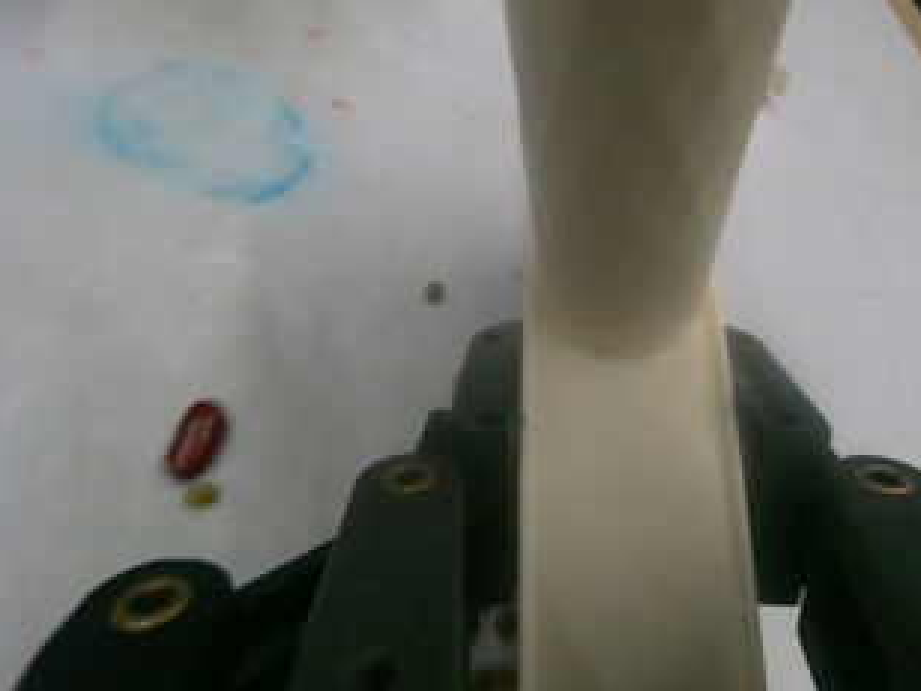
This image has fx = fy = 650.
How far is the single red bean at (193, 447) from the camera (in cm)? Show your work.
Actual size ~ 1.5 cm
Edge pixels: (179, 477), (215, 405)
Apparent size = sqrt((215 - 179)**2 + (477 - 405)**2) = 80 px
Depth = focal length * actual size / apparent size = 650 * 1.5 / 80 = 12.2 cm
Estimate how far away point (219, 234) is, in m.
0.15
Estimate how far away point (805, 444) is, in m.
0.08
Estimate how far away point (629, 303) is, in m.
0.09
